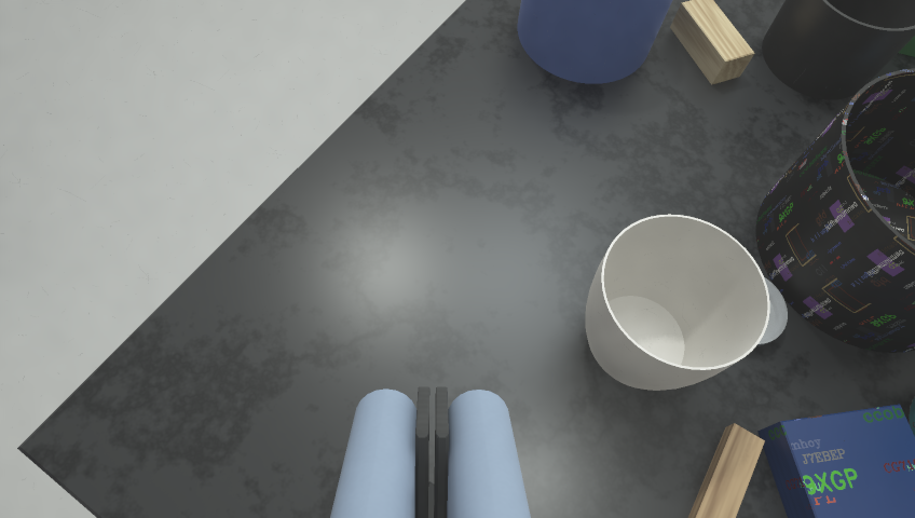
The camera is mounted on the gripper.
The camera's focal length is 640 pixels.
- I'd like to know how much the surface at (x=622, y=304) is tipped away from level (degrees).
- 0°.
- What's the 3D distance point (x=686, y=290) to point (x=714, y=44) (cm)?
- 21.8 centimetres.
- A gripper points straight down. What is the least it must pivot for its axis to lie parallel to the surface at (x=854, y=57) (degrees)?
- 2°.
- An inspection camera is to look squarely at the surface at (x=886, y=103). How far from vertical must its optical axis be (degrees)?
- 90°.
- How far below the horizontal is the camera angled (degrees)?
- 63°.
